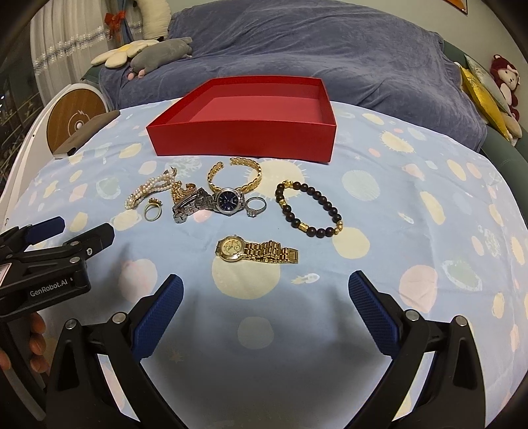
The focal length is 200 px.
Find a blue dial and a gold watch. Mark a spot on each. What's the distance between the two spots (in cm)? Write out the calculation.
Blue dial: at (228, 200), depth: about 18.3 cm
Gold watch: at (231, 249), depth: about 15.7 cm
Gap in the image plane: about 4.1 cm
Depth gap = 18.3 - 15.7 = 2.6 cm
Straight-line distance = sqrt(gap in the image plane^2 + depth gap^2) = sqrt(4.1^2 + 2.6^2) = 4.9 cm
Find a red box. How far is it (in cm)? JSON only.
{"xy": [204, 115], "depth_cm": 33.7}
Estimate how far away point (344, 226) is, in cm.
17.4
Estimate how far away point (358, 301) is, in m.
0.098
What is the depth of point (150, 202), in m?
0.193
